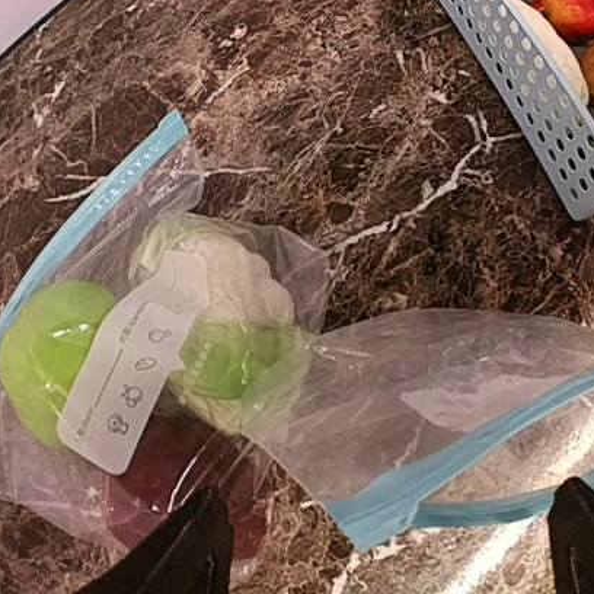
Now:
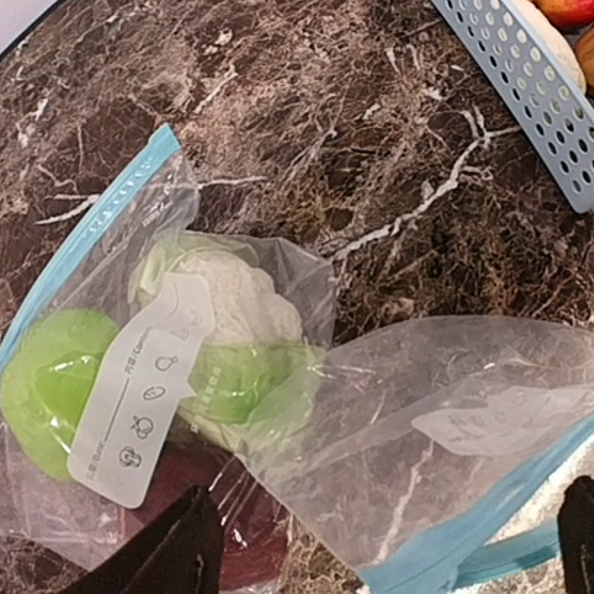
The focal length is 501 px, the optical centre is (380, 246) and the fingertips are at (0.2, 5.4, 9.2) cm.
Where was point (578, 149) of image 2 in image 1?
[577, 156]
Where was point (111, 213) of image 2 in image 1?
[118, 191]
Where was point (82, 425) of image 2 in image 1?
[74, 391]
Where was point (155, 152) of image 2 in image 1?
[163, 136]
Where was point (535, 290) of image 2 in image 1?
[527, 293]
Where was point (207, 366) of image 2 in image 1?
[198, 341]
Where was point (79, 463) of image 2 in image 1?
[68, 427]
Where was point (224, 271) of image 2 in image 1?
[222, 252]
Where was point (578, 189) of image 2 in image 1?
[575, 197]
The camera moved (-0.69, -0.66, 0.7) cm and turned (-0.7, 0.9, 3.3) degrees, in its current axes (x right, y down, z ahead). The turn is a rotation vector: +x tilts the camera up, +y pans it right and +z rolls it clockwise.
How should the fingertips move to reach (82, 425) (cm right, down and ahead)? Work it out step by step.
In image 1: (74, 391)
Lens distortion: too large to triangulate
Depth by eye ≈ 16.4 cm
Right of the camera ≈ -11.7 cm
Down from the camera ≈ 7.0 cm
From the fingertips = (right, down, depth) - fingertips = (-11.7, 7.0, 16.4) - (0.2, 5.4, 9.2) = (-11.9, 1.6, 7.2) cm
Would the fingertips close on that exact spot? no
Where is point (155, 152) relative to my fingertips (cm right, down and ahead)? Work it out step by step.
In image 1: (163, 136)
Lens distortion: too large to triangulate
Depth by eye ≈ 23.1 cm
Right of the camera ≈ -11.3 cm
Down from the camera ≈ -4.8 cm
From the fingertips = (right, down, depth) - fingertips = (-11.3, -4.8, 23.1) - (0.2, 5.4, 9.2) = (-11.5, -10.2, 13.9) cm
Would the fingertips close on that exact spot? no
